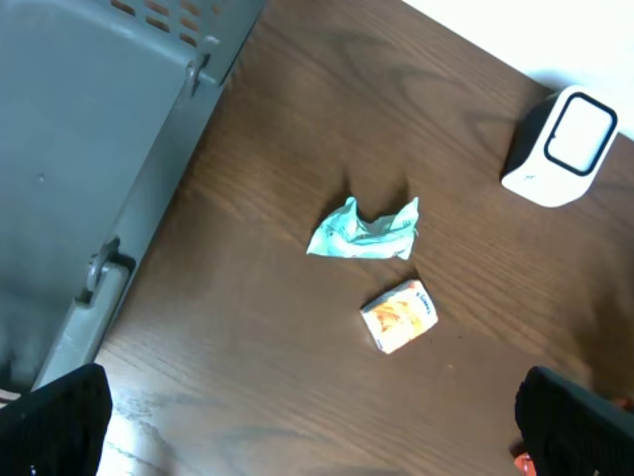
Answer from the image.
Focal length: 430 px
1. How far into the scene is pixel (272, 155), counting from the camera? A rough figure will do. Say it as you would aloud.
nineteen inches
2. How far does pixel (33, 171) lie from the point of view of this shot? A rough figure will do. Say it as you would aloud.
sixteen inches
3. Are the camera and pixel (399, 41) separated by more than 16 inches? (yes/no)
yes
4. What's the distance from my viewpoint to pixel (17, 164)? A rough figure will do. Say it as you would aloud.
fifteen inches
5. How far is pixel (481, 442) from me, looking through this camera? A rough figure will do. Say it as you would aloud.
twenty inches
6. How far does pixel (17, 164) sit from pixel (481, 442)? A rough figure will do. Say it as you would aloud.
twenty-three inches
